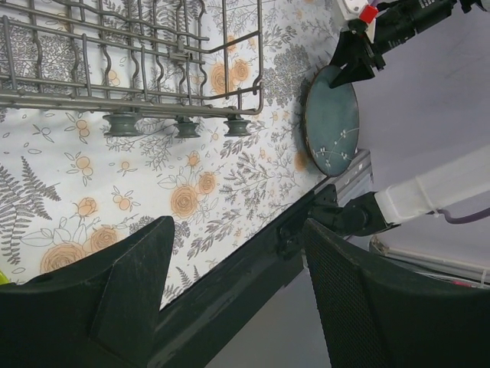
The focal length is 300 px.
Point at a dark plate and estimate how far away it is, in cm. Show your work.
Location: (331, 123)
Edges: (331, 66), (331, 176)
Apparent size = 176 - 66 = 110 px
Actual size ≈ 21.0 cm
Depth = focal length * actual size / apparent size = 300 * 21.0 / 110 = 57.3 cm
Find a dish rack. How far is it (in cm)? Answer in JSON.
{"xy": [99, 32], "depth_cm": 29.4}
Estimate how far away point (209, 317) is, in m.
0.422
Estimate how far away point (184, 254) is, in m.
0.385
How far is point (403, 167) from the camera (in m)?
0.714
